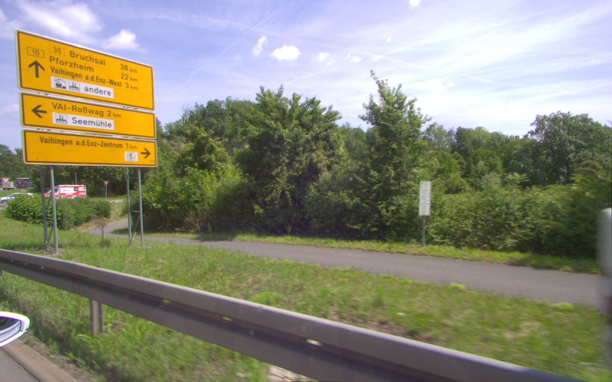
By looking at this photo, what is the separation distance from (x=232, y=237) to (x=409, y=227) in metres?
7.72

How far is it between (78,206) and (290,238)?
84.1 ft

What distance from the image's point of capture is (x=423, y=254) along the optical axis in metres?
8.09

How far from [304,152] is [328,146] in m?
1.28

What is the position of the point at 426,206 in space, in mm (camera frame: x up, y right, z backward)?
(-259, 3382, -8851)

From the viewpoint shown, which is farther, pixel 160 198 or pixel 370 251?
pixel 160 198

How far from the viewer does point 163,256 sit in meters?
6.83

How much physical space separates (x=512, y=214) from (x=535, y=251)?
114 centimetres

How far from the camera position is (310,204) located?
13.4m

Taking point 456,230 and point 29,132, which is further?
point 456,230

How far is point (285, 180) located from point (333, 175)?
2111 millimetres

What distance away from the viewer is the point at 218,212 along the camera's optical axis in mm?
16805

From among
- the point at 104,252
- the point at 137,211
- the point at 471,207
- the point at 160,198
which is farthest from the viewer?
the point at 137,211

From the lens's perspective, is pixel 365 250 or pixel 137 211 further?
pixel 137 211

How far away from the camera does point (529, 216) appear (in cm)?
845

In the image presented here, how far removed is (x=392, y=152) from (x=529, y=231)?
15.8 ft

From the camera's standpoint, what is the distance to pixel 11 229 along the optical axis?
1407cm

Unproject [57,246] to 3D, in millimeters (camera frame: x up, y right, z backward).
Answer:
(-1349, -7040, -8859)

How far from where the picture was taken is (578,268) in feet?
20.0

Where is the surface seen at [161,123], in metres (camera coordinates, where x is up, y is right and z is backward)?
(2.06, -4.25, -9.16)

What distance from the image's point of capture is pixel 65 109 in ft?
24.8

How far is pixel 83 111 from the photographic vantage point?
785cm

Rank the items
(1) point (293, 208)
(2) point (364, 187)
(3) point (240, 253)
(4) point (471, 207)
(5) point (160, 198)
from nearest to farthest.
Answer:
(3) point (240, 253) < (4) point (471, 207) < (2) point (364, 187) < (1) point (293, 208) < (5) point (160, 198)
